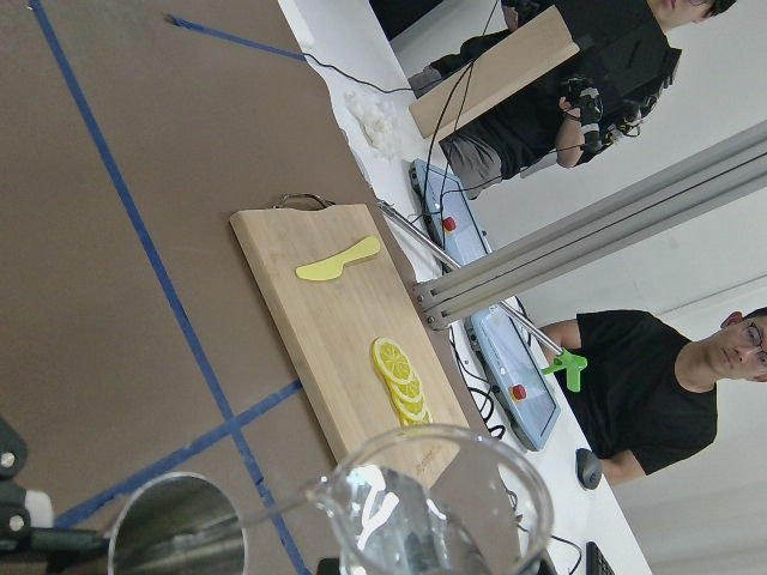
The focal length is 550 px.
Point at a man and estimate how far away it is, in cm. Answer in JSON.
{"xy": [642, 406], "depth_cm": 161.5}
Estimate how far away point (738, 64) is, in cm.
212.0
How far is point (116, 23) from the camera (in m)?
0.516
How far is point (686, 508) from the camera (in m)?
2.494
